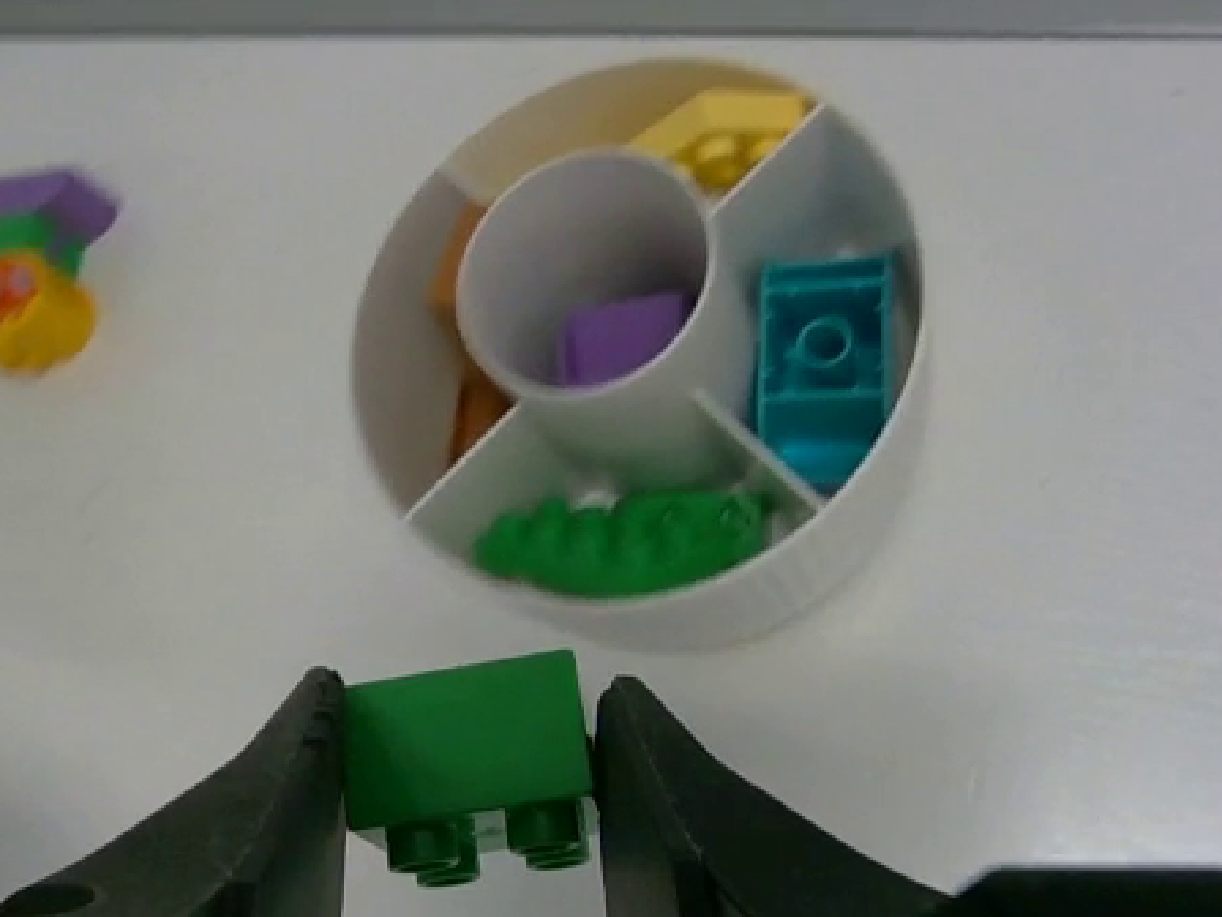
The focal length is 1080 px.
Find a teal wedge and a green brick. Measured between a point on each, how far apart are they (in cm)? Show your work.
Teal wedge: at (825, 358), depth ~ 27.3 cm
Green brick: at (473, 751), depth ~ 13.6 cm
Offset in the image plane ~ 11.3 cm
Depth offset = 27.3 - 13.6 = 13.7 cm
Distance = sqrt(offset in the image plane**2 + depth offset**2) = sqrt(11.3**2 + 13.7**2) = 17.8 cm
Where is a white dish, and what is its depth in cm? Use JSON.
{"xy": [819, 577], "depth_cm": 27.0}
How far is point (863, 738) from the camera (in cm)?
30.7
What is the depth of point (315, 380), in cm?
41.2
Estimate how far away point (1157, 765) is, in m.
0.278
